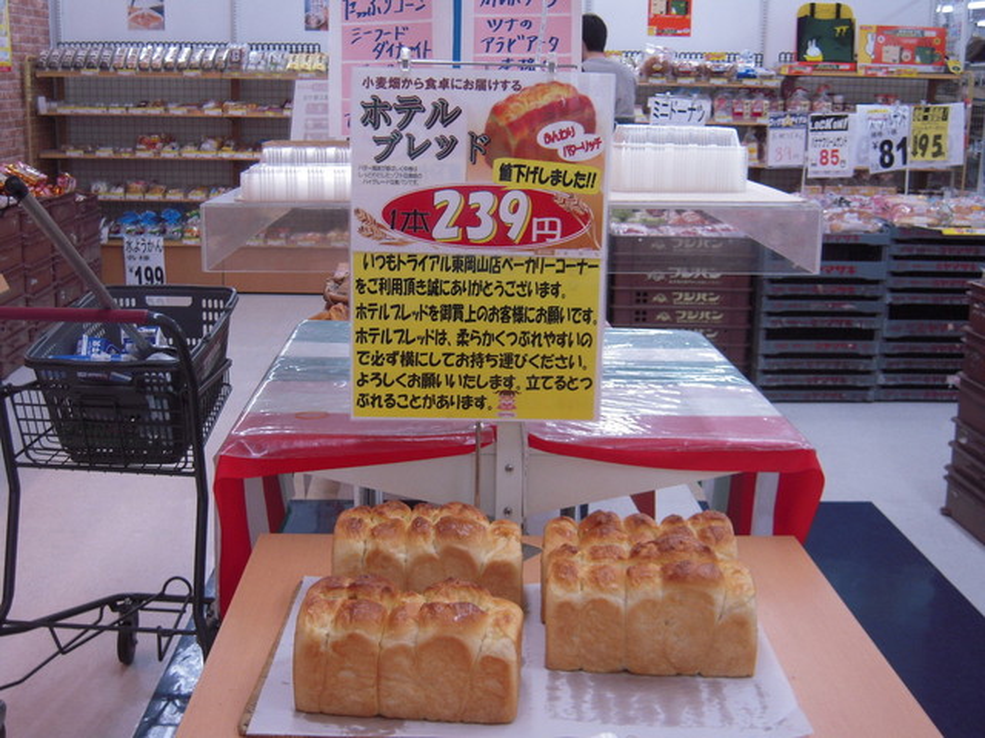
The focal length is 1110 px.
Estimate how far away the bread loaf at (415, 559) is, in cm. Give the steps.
Endpoints: (333, 533), (522, 559)
True size ~ 31.3 cm
Apparent size = sqrt((522 - 333)**2 + (559 - 533)**2) = 191 px
Distance from the camera = focal length * true size / apparent size = 1110 * 31.3 / 191 = 181.9 cm
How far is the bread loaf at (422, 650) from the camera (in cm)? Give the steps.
Endpoints: (293, 644), (521, 656)
True size ~ 31.4 cm
Apparent size = sqrt((521 - 293)**2 + (656 - 644)**2) = 228 px
Distance from the camera = focal length * true size / apparent size = 1110 * 31.4 / 228 = 152.9 cm
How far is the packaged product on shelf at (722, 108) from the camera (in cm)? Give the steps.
Endpoints: (723, 90), (723, 123)
True size ~ 25.2 cm
Apparent size = 123 - 90 = 33 px
Distance from the camera = focal length * true size / apparent size = 1110 * 25.2 / 33 = 847.6 cm
